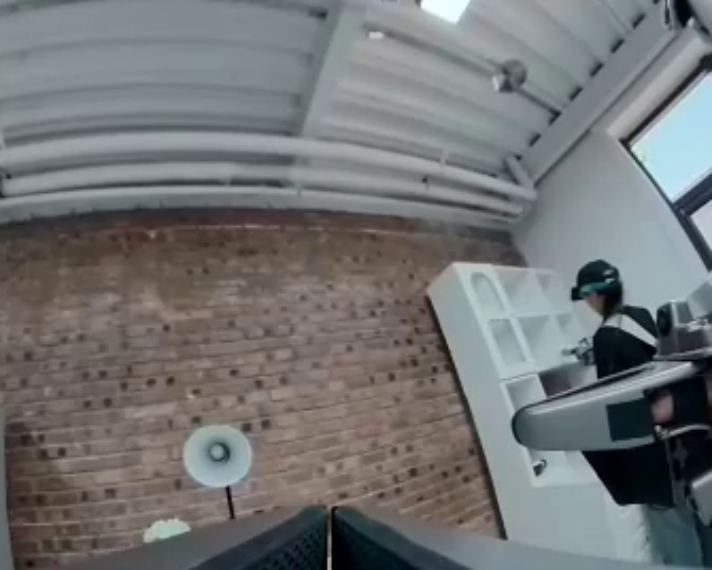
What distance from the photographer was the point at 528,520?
1148 mm

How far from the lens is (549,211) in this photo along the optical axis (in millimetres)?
2458

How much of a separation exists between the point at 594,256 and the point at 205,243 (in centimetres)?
256.1

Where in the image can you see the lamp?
[215,456]

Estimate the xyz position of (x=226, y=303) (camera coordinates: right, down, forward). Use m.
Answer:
(-0.595, 0.070, 1.409)

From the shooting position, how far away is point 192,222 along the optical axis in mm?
1589

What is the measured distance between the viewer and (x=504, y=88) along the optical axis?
1.511 m

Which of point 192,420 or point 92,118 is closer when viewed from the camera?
point 192,420

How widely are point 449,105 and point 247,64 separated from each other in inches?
49.56

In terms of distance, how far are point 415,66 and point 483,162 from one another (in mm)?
1092

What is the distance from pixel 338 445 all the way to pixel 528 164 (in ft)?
8.624

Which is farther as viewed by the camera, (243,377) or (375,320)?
(375,320)

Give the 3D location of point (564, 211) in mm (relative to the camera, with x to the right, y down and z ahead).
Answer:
(1615, -619, 2347)

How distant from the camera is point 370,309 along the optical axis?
1.717 metres

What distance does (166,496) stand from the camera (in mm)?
873

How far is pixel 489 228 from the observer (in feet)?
9.016

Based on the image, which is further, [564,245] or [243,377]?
[564,245]

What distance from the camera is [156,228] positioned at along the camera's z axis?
1482 mm
